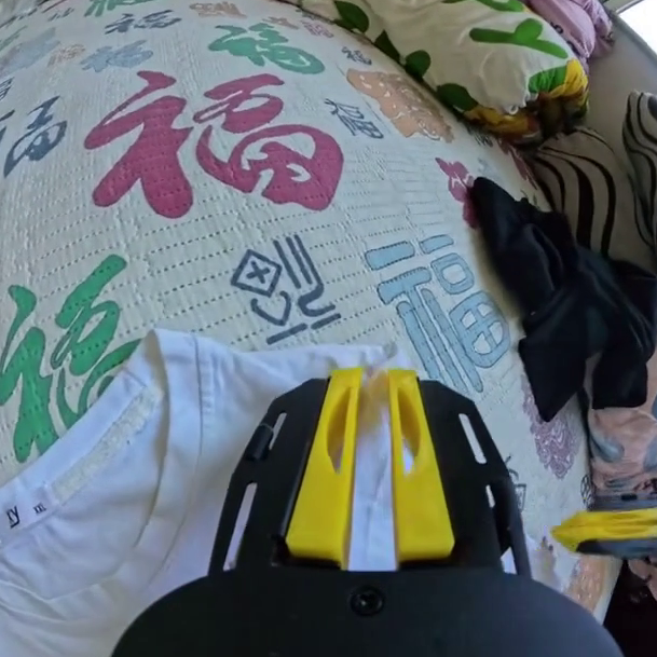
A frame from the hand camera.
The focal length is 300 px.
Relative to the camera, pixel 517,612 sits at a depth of 3.2 cm.
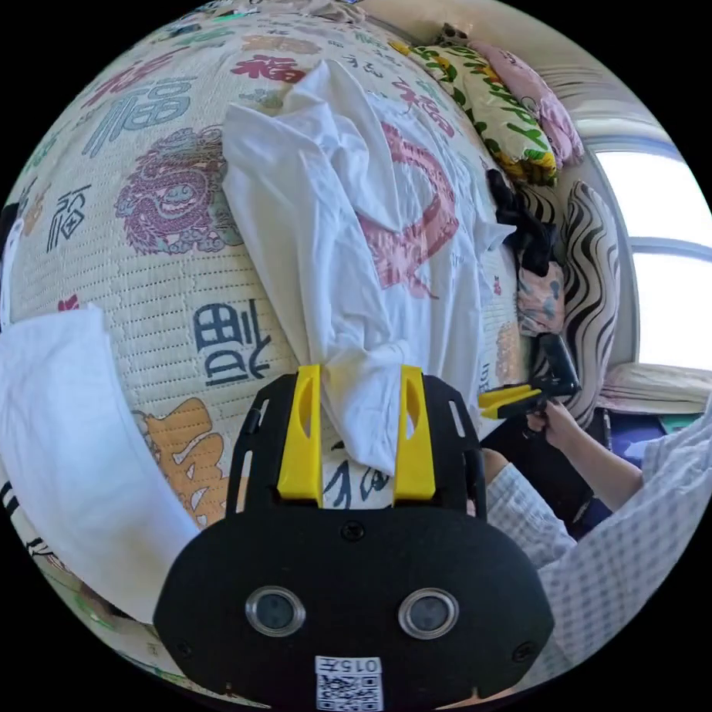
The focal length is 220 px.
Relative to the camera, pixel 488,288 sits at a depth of 47.6 cm.
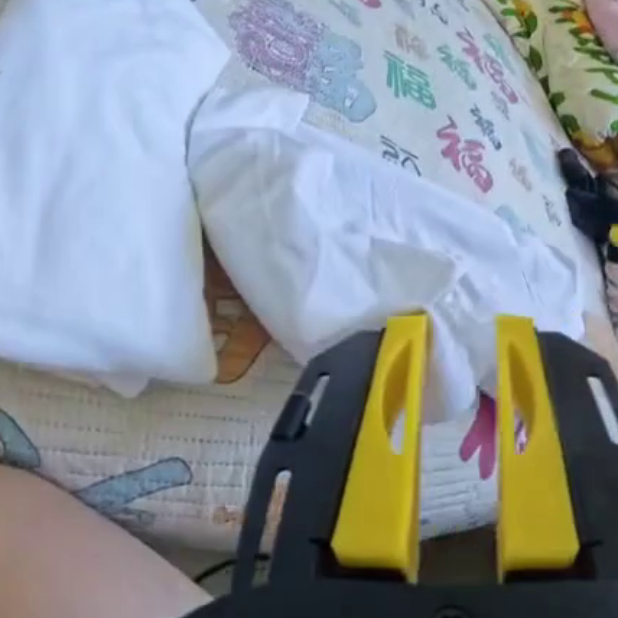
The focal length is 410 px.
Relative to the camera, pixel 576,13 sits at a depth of 128.7 cm.
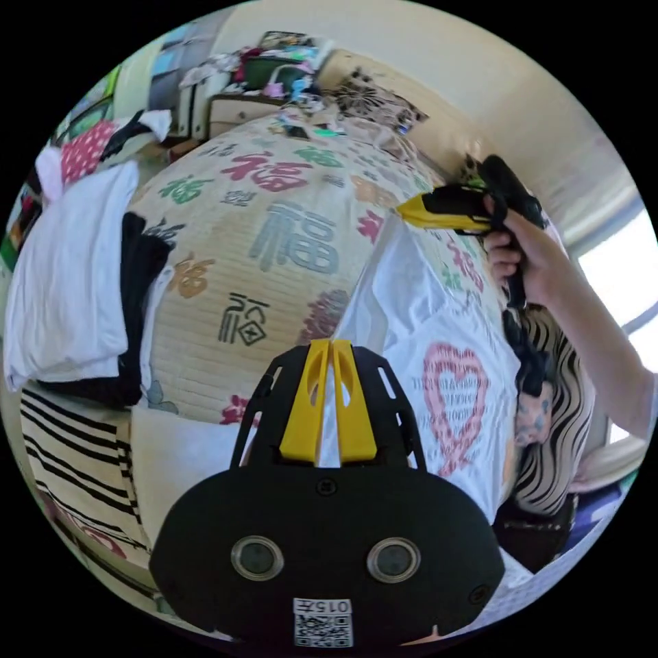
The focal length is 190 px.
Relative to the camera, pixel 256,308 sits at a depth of 28.5 cm.
